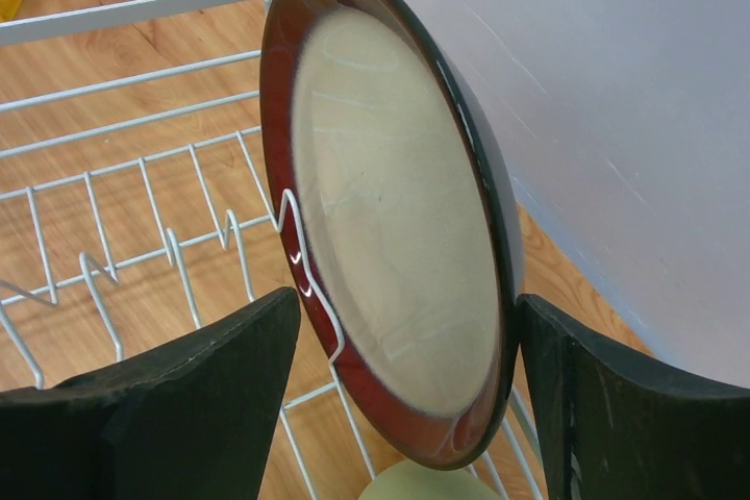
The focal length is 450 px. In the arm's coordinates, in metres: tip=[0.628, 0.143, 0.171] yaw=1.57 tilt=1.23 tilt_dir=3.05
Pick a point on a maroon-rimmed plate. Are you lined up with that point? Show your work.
Maroon-rimmed plate: pixel (381, 150)
Where the gripper would land if lowered vertically: (375, 336)
Error right in the picture ~ -0.010 m
Error up in the picture ~ 0.061 m
Picture right, in the arm's axes = (cos(yaw), sin(yaw)) = (cos(1.57), sin(1.57)) = (0.001, 1.000)
Picture up, in the arm's axes = (-sin(yaw), cos(yaw)) = (-1.000, 0.001)
Move = error right * picture right + error up * picture up = -0.010 * (0.001, 1.000) + 0.061 * (-1.000, 0.001) = (-0.061, -0.010) m
Goal = tip + move = (0.628, 0.143) + (-0.061, -0.010) = (0.567, 0.133) m
Length of the move = sqrt((-0.061)**2 + (-0.010)**2) = 0.062 m
Lined up (within 0.02 m)? 0.062 >= 0.02, so no
